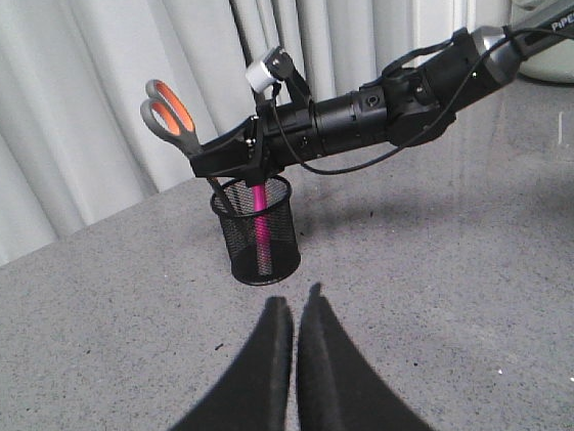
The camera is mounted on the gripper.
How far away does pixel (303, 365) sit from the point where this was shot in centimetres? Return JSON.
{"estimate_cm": 9.5}

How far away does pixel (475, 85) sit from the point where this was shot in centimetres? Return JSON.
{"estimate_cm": 42.4}

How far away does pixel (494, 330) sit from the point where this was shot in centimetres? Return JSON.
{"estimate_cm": 46.4}

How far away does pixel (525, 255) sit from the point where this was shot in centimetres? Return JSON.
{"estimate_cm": 54.1}

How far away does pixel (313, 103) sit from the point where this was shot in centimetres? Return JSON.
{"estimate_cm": 48.8}

